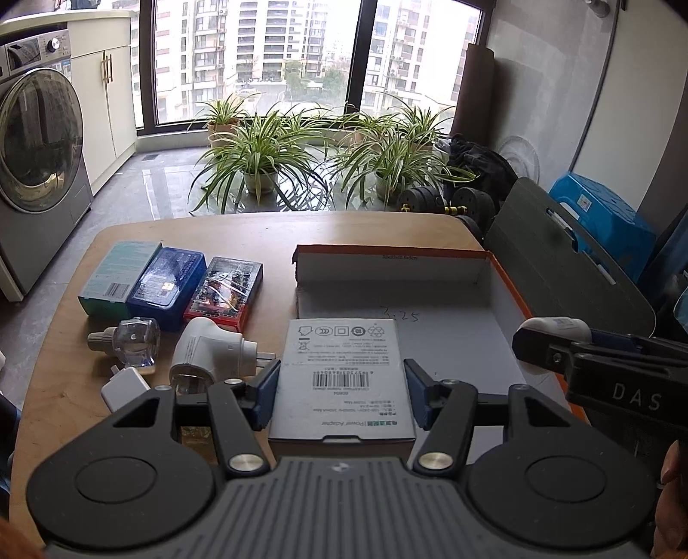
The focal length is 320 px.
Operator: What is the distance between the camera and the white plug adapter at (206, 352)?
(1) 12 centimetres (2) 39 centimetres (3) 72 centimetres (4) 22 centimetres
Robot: 4
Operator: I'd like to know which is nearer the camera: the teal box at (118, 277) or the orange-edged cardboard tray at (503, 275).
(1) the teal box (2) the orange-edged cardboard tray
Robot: 1
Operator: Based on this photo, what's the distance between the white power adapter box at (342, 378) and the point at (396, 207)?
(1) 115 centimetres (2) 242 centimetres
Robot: 1
